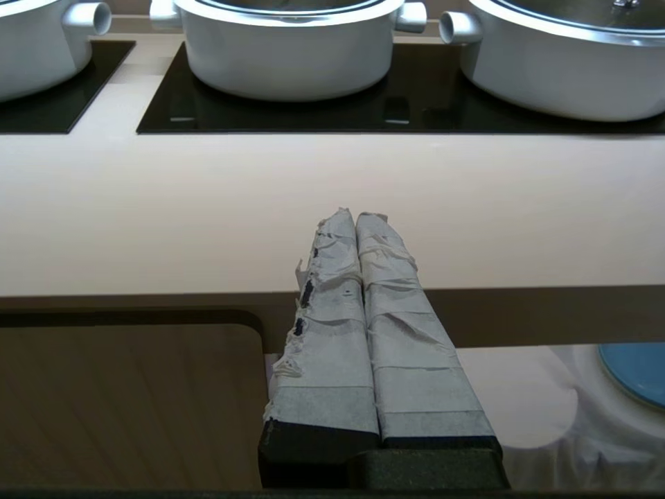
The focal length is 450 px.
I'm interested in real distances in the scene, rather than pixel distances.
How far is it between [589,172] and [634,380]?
47.1 centimetres

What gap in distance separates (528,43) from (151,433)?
650 mm

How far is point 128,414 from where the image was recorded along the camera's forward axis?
45.4 cm

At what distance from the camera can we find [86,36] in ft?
2.041

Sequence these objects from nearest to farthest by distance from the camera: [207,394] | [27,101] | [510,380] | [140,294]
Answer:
1. [140,294]
2. [207,394]
3. [27,101]
4. [510,380]

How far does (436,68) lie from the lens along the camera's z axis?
0.739 m

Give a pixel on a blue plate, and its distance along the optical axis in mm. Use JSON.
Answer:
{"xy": [662, 375], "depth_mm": 802}

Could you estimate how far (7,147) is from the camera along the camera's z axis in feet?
1.675

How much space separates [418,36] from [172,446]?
793 mm

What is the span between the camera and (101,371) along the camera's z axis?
40.3 cm

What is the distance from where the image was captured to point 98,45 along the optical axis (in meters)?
0.767

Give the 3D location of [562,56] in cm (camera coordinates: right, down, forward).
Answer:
(28.2, -23.7, 56.4)

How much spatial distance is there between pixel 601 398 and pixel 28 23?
1.025m

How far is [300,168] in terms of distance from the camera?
1.650ft

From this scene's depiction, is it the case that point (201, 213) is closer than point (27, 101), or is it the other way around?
point (201, 213)

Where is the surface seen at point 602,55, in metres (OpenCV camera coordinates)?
(0.320, -0.231, 0.546)

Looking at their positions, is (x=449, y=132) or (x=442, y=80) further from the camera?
(x=442, y=80)

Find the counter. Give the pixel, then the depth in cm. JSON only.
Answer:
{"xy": [151, 208], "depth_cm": 43.7}

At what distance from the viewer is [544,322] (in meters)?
0.417
